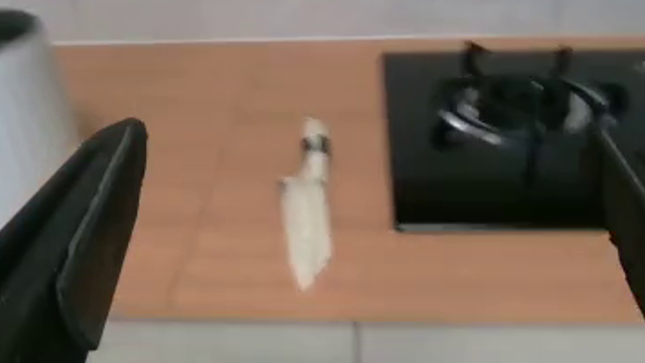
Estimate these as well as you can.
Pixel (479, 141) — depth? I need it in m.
0.669 m.
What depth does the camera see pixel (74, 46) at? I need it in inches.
38.4 in.
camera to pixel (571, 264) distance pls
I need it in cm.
51.7 cm.
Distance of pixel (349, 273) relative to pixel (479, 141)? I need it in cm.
25.3 cm.
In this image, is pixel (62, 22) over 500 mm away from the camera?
Yes.
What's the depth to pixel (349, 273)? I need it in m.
0.512 m.
